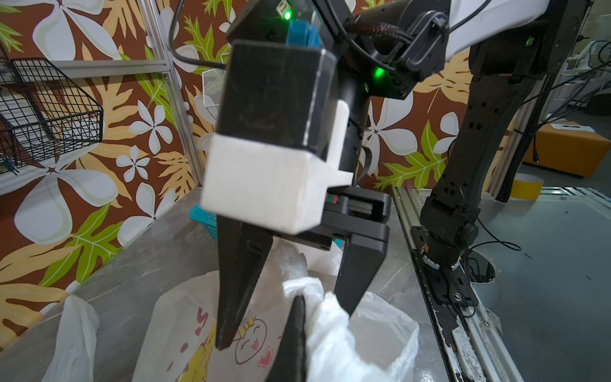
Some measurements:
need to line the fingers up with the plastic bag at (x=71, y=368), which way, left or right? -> left
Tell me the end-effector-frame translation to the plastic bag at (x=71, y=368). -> 33.9 cm to the left, 27.0 cm down and 10.5 cm forward
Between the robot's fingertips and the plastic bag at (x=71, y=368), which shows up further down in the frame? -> the plastic bag at (x=71, y=368)
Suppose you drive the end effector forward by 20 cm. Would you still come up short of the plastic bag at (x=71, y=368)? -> no
